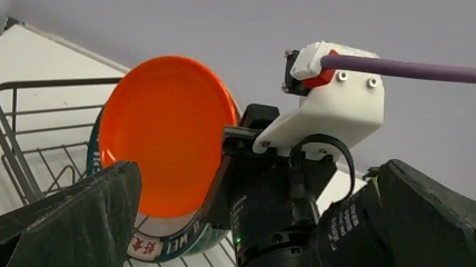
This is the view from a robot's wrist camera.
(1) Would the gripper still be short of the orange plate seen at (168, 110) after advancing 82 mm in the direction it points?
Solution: yes
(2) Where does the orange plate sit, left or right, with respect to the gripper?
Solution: left
